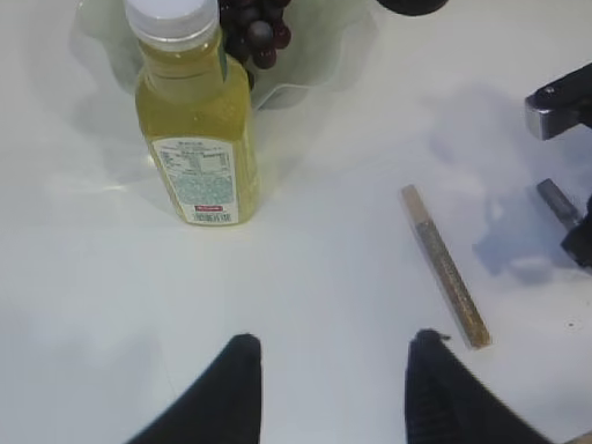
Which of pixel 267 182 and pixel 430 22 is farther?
pixel 430 22

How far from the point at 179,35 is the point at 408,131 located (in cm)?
25.3

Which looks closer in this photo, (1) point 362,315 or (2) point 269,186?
(1) point 362,315

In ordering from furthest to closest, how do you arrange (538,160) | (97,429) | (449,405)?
(538,160) → (97,429) → (449,405)

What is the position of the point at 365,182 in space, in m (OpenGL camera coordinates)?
(0.055, 0.031, -0.444)

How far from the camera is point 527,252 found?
1.388 feet

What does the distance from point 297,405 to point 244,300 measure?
3.18 inches

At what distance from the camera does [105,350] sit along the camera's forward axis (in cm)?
39.0

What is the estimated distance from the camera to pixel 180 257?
41.7 cm

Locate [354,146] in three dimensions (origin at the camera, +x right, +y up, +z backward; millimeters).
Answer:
(47, 61, -457)

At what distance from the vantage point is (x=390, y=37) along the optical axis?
1.645ft

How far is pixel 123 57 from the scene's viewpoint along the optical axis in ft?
1.393

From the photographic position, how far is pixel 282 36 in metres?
0.431

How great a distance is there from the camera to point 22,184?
437mm

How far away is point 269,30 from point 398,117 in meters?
0.126

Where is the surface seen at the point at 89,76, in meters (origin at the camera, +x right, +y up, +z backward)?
(-0.168, 0.118, -0.476)

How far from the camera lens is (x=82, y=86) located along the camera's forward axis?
1.548 feet

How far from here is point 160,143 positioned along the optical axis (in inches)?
12.49

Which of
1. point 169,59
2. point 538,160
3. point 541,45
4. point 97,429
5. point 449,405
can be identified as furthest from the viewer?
point 541,45

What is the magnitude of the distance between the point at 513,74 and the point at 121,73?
322 millimetres

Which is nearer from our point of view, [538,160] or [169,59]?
[169,59]

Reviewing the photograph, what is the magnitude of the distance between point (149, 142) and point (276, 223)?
134mm

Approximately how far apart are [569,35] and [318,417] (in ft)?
1.313
